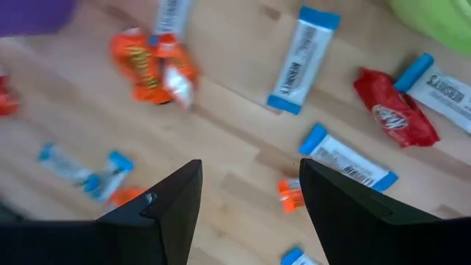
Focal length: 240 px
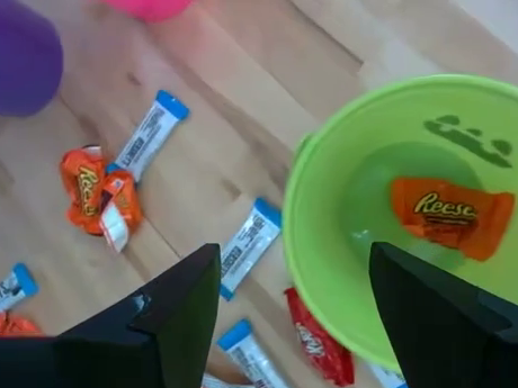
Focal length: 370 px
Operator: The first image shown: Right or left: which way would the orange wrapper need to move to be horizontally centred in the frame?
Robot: right
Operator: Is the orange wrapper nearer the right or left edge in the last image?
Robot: right
